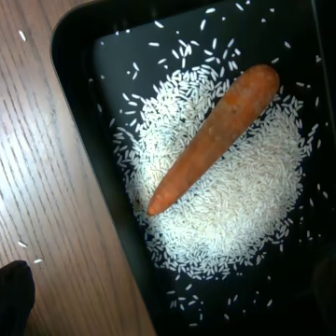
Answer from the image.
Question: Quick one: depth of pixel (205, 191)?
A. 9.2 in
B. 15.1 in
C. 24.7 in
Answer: A

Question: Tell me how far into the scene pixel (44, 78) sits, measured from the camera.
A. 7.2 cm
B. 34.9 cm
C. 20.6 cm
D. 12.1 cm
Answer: C

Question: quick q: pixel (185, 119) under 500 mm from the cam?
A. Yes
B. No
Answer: A

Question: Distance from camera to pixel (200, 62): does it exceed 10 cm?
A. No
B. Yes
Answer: B

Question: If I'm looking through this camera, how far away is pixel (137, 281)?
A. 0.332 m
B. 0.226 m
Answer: B

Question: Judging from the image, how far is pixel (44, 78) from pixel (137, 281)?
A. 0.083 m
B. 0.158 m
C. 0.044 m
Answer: B

